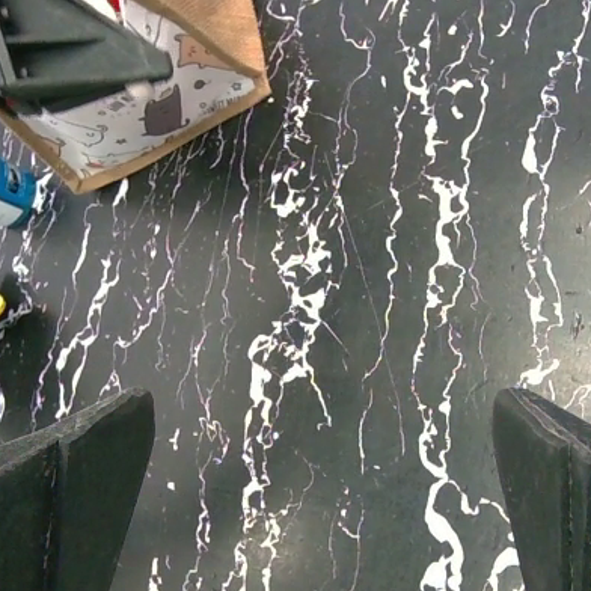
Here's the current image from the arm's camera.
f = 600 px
Input: Please report the left/right offset of the bag @ (192, 9) from the gripper.
Output: left: 3 in
Input: remaining end effector advance to the bag @ (192, 9)?
Output: 12 in
